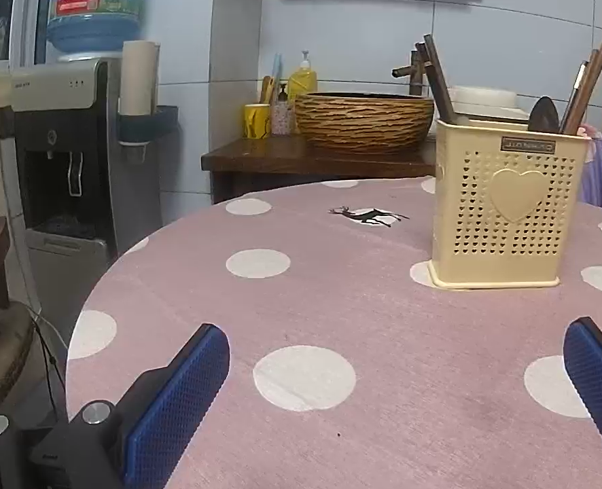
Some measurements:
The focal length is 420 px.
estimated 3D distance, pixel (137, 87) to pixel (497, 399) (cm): 89.2
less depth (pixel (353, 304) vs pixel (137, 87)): pixel (353, 304)
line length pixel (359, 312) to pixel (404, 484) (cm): 17.7
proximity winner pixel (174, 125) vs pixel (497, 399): pixel (497, 399)
